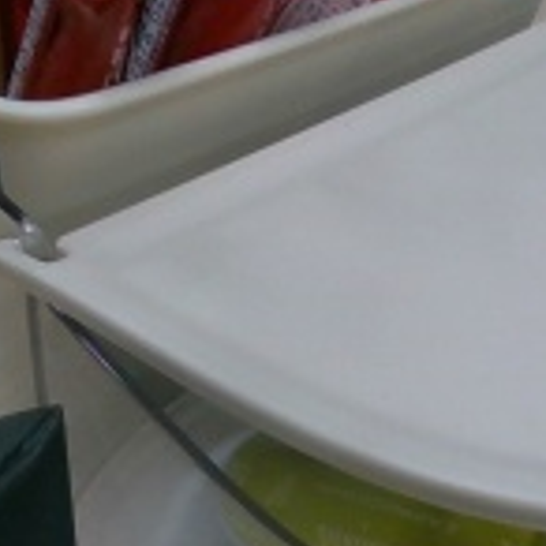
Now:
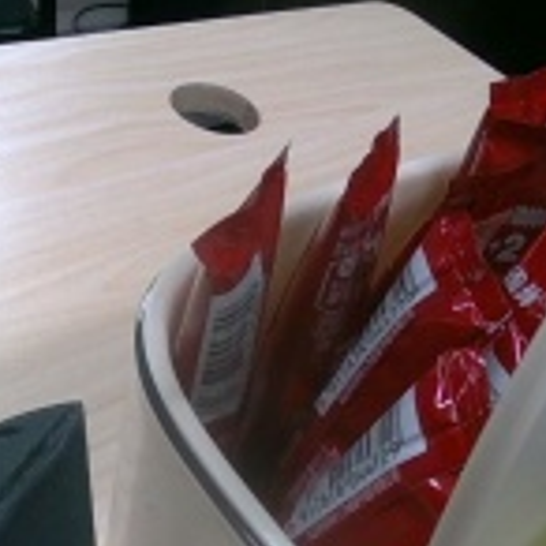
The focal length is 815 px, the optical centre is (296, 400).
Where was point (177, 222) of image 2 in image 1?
hidden
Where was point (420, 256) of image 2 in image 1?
out of view
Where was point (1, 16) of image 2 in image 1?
out of view
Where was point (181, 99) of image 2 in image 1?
out of view
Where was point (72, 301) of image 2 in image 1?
out of view
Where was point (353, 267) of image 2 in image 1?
out of view
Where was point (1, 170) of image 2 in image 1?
out of view
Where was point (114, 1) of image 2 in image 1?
out of view
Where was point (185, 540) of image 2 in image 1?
out of view
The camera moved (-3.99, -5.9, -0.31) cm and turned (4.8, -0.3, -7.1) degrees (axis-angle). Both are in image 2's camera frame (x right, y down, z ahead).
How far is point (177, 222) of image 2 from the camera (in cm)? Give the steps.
Match in image 1: hidden, so can't triangulate
Depth by eye ≈ 36.3 cm
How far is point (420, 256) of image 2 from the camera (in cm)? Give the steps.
Match in image 1: out of view, so can't triangulate
Depth by eye ≈ 13.3 cm
